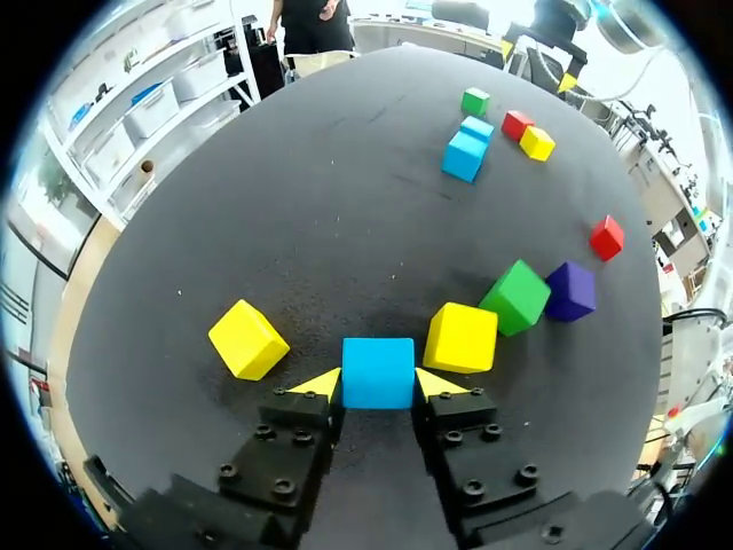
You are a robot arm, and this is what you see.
How far away from the viewer does the red cube at (515, 125) sit?
Somewhere near 22 centimeters.
I'd like to know the width of the blue cube at (378, 366).
The blue cube at (378, 366): about 3 centimeters.
The blue cube at (378, 366) is how far from the camera?
About 10 centimeters from the camera.
